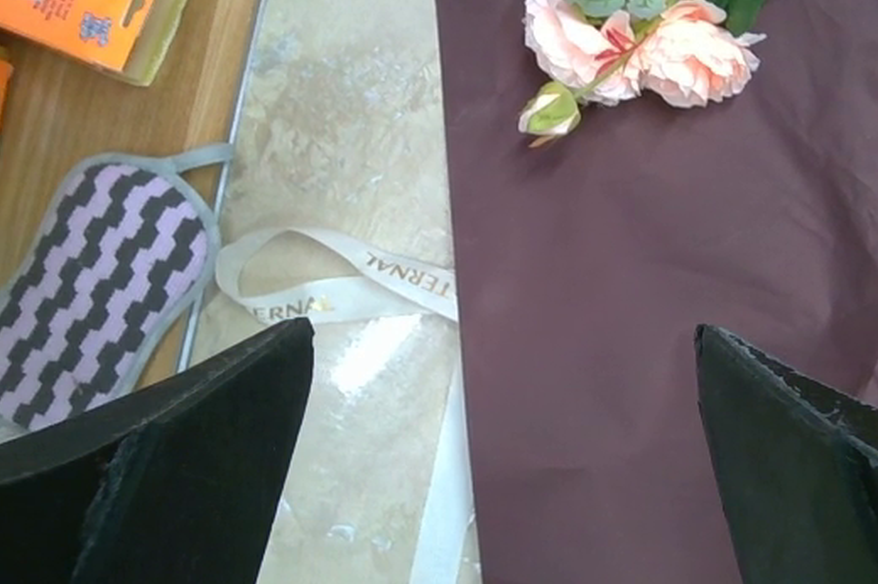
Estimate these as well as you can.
Prompt: Looking at the image, does the cream ribbon at (x=397, y=286) sit to the right of the end effector?
Response: nope

Prompt: How much approach distance remains between the fingertips and the cream ribbon at (x=397, y=286)? Answer in a sentence.
Response: The along-axis distance from the fingertips to the cream ribbon at (x=397, y=286) works out to 0.136 metres.

